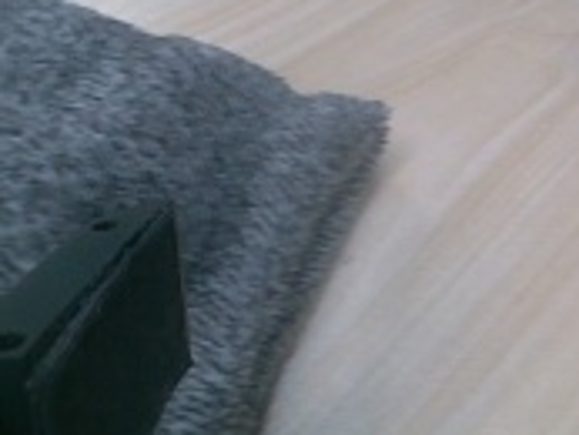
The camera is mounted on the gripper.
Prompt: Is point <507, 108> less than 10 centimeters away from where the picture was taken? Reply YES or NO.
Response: NO

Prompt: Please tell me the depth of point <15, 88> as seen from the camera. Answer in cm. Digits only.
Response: 16.0

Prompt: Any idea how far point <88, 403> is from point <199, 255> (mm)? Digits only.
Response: 77

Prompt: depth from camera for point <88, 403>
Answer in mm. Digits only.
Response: 75

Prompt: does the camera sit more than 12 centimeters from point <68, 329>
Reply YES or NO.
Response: NO

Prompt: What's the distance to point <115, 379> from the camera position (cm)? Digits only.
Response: 8.0

